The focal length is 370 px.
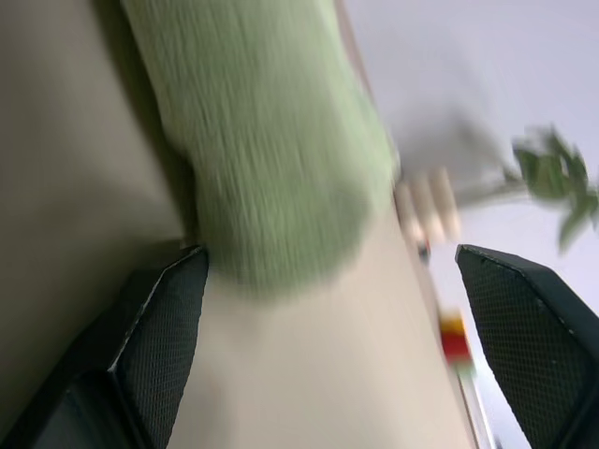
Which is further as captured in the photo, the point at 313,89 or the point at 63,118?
the point at 313,89

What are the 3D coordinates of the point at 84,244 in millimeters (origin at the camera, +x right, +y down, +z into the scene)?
(-41, 3, 70)

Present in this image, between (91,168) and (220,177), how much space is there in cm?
2.7

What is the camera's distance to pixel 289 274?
3.97 inches

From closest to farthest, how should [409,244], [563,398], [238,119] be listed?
[563,398], [238,119], [409,244]

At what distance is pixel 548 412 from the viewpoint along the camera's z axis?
2.62 inches

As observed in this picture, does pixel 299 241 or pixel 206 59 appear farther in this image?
pixel 299 241

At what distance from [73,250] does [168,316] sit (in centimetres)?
2.1

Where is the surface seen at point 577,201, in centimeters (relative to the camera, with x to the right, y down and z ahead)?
(35.3, -3.1, 46.2)

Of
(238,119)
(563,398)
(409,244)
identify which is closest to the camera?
(563,398)

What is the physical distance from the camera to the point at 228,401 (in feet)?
0.310

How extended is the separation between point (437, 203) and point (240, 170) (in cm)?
48.6

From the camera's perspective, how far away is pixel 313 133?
94 mm

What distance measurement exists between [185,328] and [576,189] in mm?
539

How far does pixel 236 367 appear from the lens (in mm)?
99

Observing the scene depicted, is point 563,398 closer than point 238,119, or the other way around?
point 563,398

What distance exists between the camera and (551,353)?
6.5cm

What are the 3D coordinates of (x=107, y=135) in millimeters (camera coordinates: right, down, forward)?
(-40, -19, 77)

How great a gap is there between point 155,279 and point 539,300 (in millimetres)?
72

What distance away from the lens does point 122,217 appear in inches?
3.07

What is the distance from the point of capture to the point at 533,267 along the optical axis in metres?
0.076

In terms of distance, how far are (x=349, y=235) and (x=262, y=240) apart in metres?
0.026

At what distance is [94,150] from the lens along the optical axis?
0.074 meters
